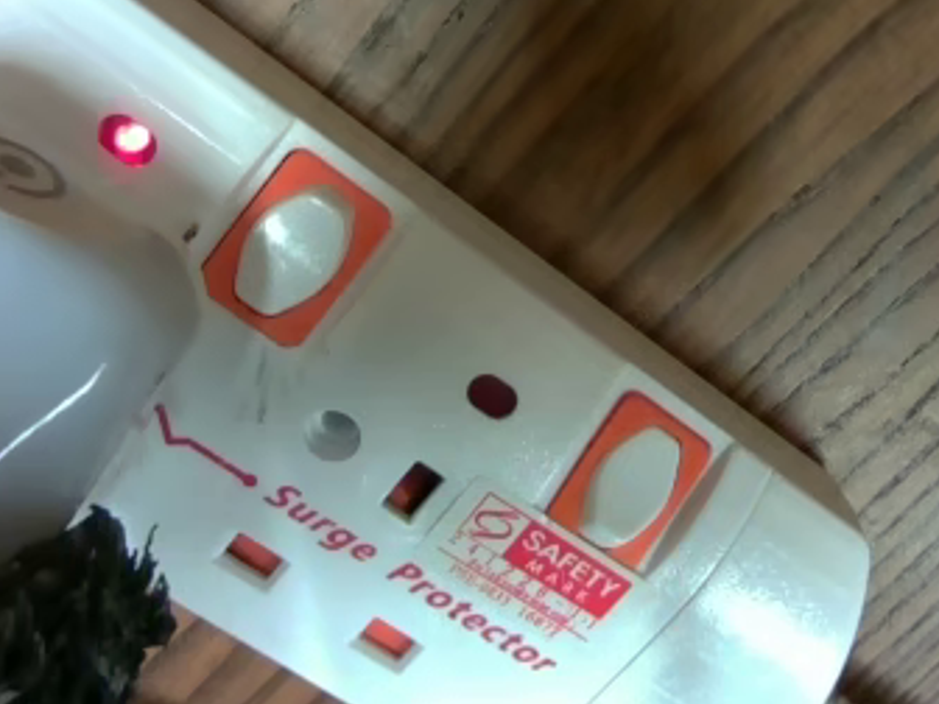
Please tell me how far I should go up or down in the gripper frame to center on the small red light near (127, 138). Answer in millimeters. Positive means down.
-36
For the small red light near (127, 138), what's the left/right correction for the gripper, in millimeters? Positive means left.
55
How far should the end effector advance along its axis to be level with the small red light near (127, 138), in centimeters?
3.3
